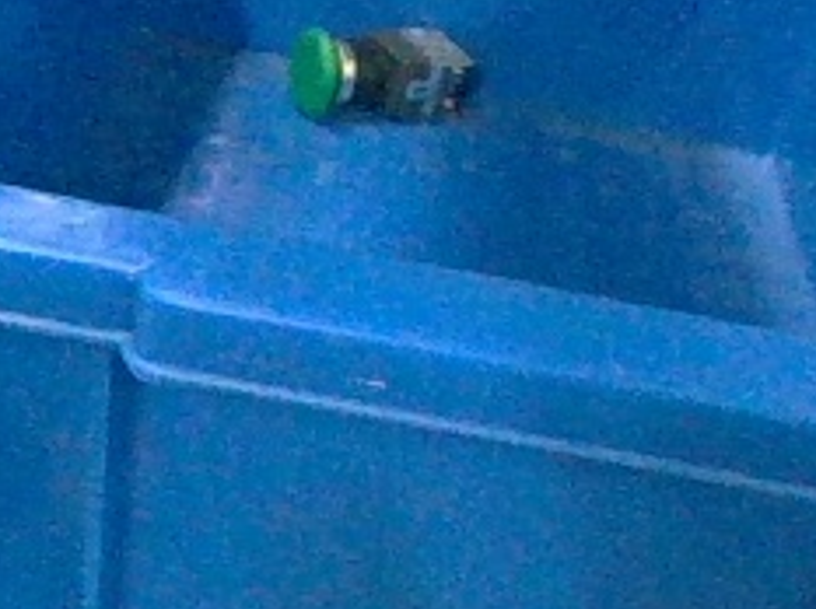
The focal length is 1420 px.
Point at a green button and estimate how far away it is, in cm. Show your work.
Position in the image: (376, 75)
Opposite edges: (288, 75), (474, 75)
Span in the image = 474 - 288 = 186 px
Real span ~ 8.3 cm
Depth = focal length * real span / span in the image = 1420 * 8.3 / 186 = 63.4 cm
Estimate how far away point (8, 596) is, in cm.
24.5
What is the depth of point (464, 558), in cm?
22.3
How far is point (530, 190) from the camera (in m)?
0.572
